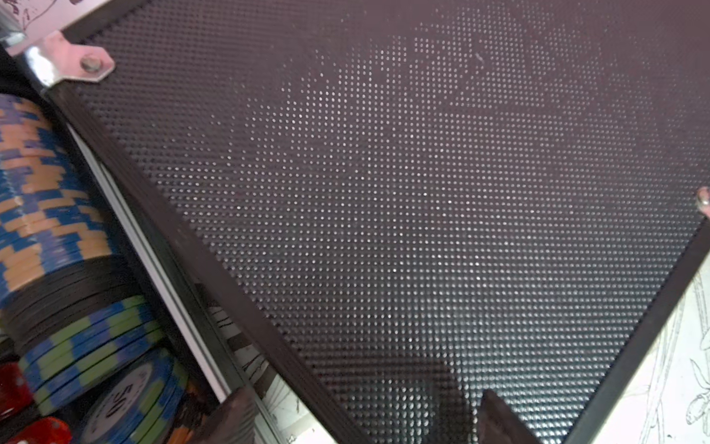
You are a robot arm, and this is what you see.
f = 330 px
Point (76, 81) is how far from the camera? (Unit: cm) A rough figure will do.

approximately 11 cm

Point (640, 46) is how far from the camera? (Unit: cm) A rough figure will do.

approximately 14 cm

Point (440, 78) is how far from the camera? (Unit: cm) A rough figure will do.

approximately 13 cm

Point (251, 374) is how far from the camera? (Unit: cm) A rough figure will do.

approximately 15 cm

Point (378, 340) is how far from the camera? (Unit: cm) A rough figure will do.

approximately 11 cm

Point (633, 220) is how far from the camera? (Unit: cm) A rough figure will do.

approximately 12 cm

